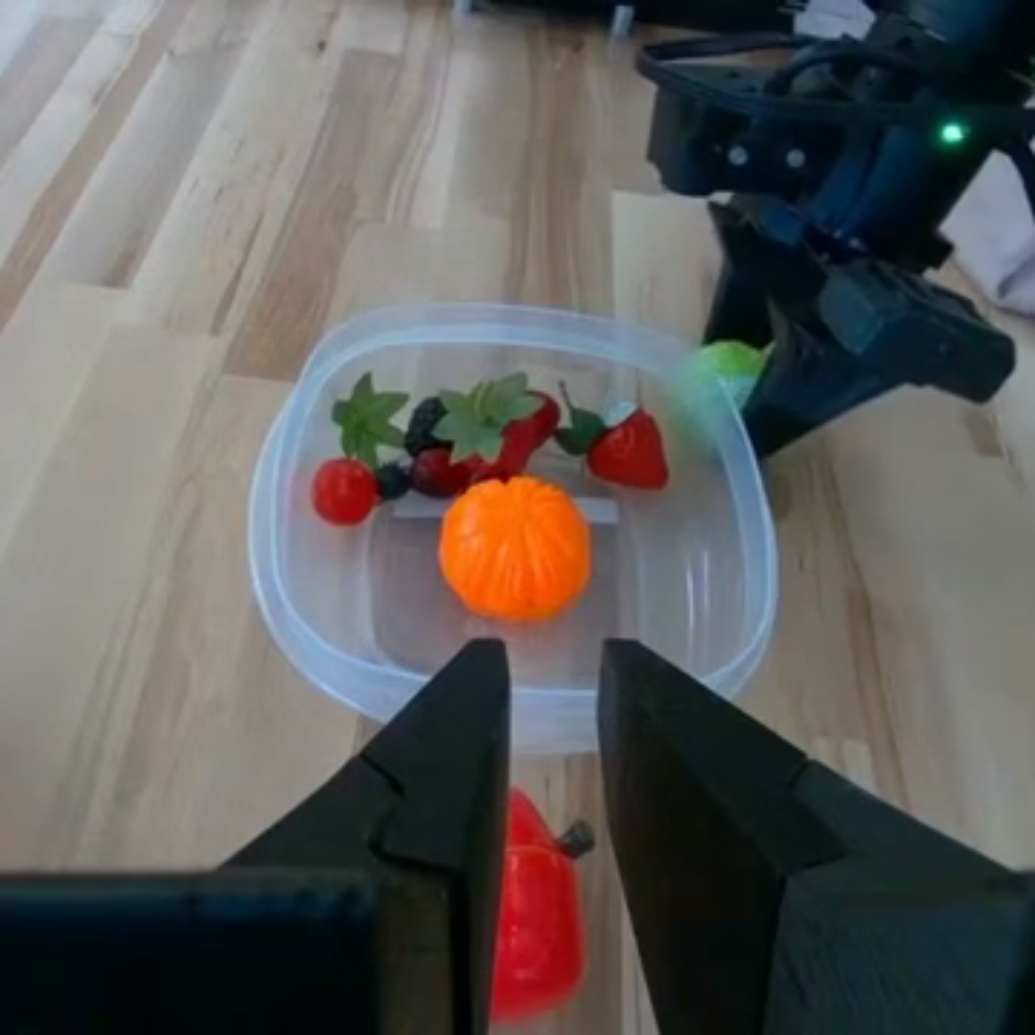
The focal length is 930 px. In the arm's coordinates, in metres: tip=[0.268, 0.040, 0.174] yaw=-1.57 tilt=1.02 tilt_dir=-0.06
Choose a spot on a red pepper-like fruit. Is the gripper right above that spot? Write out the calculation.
Red pepper-like fruit: at (539, 918)
Going straight down, the gripper lands at: (456, 1020)
Offset right in the image ≈ 0.018 m
Offset up in the image ≈ 0.018 m
Image right, in the arm's axes = (cos(yaw), sin(yaw)) = (cos(-1.57), sin(-1.57)) = (0.001, -1.000)
Image up, in the arm's axes = (-sin(yaw), cos(yaw)) = (1.000, 0.001)
Move = offset right × image right + offset up × image up = 0.018 × (0.001, -1.000) + 0.018 × (1.000, 0.001) = (0.018, -0.018) m
Goal = tip + move = (0.268, 0.040) + (0.018, -0.018) = (0.286, 0.022) m
Length of the move = √(0.018² + (-0.018)²) = 0.025 m
Lined up (within 0.02 m)? 0.025 ≥ 0.02, so no
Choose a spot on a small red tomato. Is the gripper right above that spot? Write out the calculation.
Small red tomato: at (346, 478)
Going straight down, the gripper lands at: (456, 1020)
Offset right in the image ≈ -0.046 m
Offset up in the image ≈ 0.174 m
Image right, in the arm's axes = (cos(yaw), sin(yaw)) = (cos(-1.57), sin(-1.57)) = (0.001, -1.000)
Image up, in the arm's axes = (-sin(yaw), cos(yaw)) = (1.000, 0.001)
Move = offset right × image right + offset up × image up = -0.046 × (0.001, -1.000) + 0.174 × (1.000, 0.001) = (0.174, 0.046) m
Goal = tip + move = (0.268, 0.040) + (0.174, 0.046) = (0.442, 0.086) m
Length of the move = √(0.174² + 0.046²) = 0.180 m
Lined up (within 0.02 m)? 0.180 ≥ 0.02, so no
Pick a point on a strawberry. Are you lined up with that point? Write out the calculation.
Strawberry: at (622, 447)
Going straight down, the gripper lands at: (456, 1020)
Offset right in the image ≈ 0.057 m
Offset up in the image ≈ 0.193 m
Image right, in the arm's axes = (cos(yaw), sin(yaw)) = (cos(-1.57), sin(-1.57)) = (0.001, -1.000)
Image up, in the arm's axes = (-sin(yaw), cos(yaw)) = (1.000, 0.001)
Move = offset right × image right + offset up × image up = 0.057 × (0.001, -1.000) + 0.193 × (1.000, 0.001) = (0.193, -0.057) m
Goal = tip + move = (0.268, 0.040) + (0.193, -0.057) = (0.461, -0.017) m
Length of the move = √(0.193² + (-0.057)²) = 0.201 m
Lined up (within 0.02 m)? 0.201 ≥ 0.02, so no
